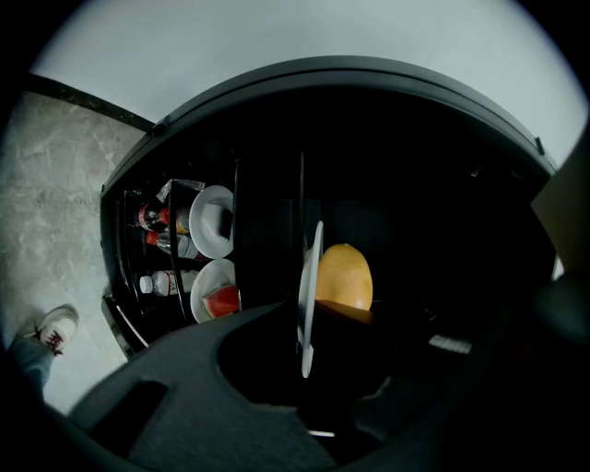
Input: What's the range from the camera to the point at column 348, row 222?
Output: 33.4 centimeters
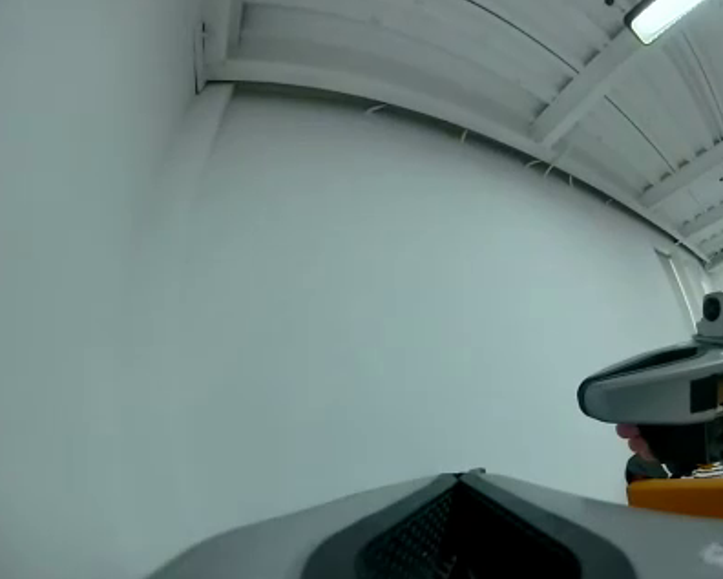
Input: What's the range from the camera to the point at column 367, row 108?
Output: 160.1 centimeters
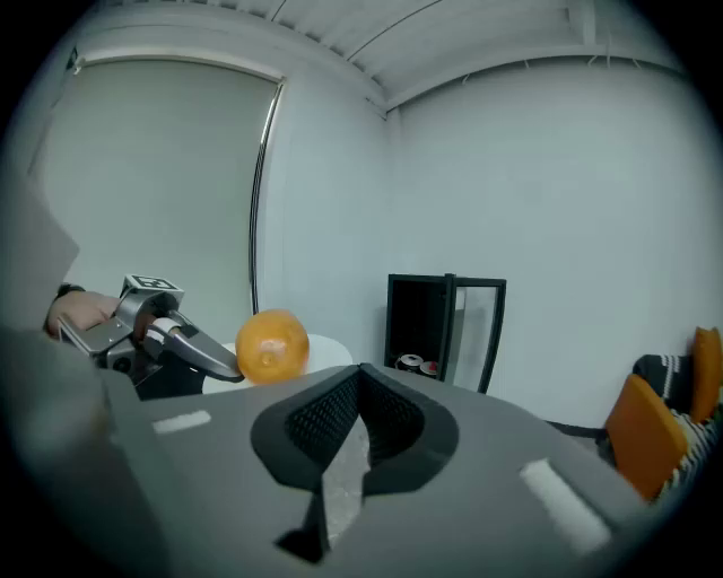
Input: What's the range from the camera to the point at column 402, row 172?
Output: 138.3 centimeters
